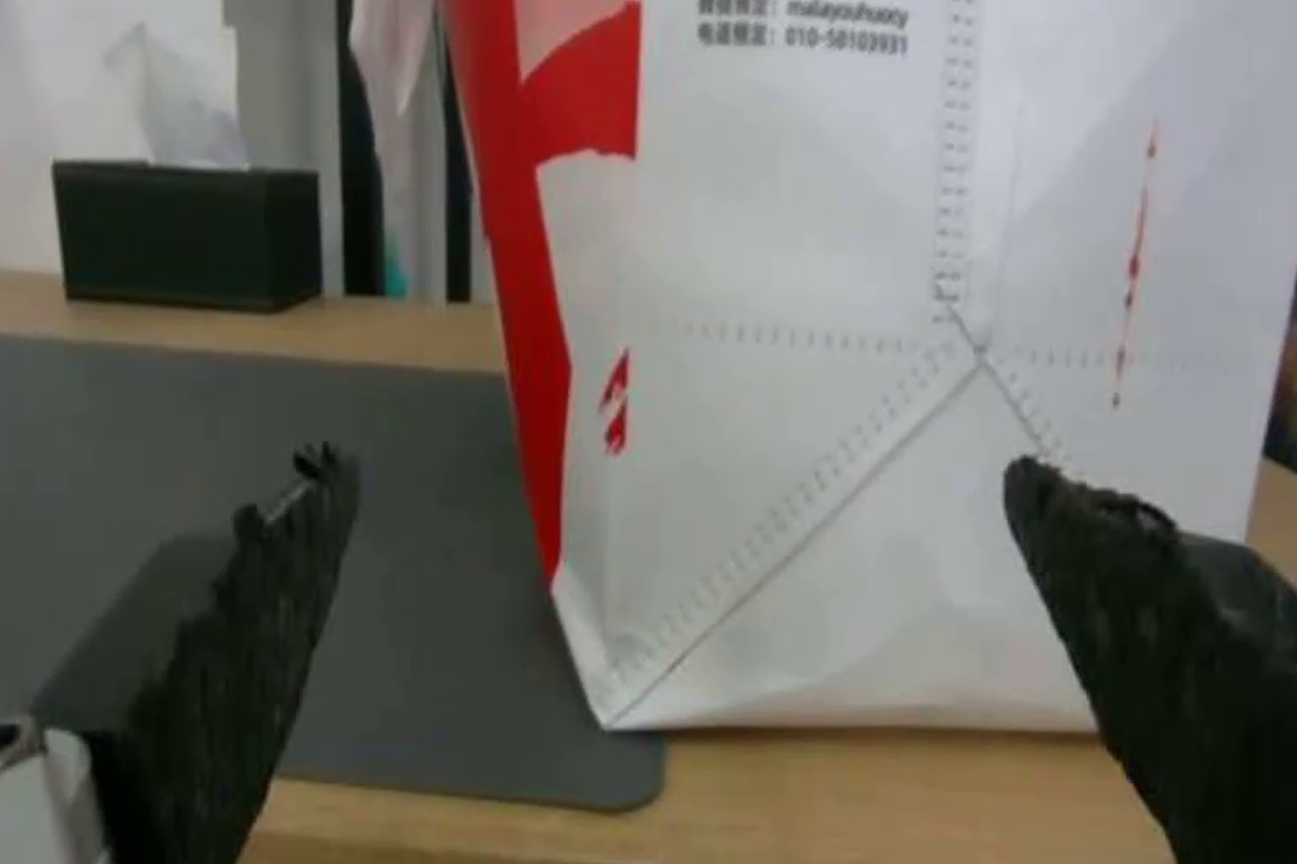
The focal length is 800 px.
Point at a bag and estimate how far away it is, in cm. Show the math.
Position in the image: (878, 301)
Endpoints: (499, 311), (1291, 311)
Span in the image = 1291 - 499 = 792 px
Physical span ~ 23.2 cm
Depth = focal length * physical span / span in the image = 800 * 23.2 / 792 = 23.4 cm
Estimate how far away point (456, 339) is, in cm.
68.8
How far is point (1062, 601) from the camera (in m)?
0.113
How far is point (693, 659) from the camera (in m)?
0.236
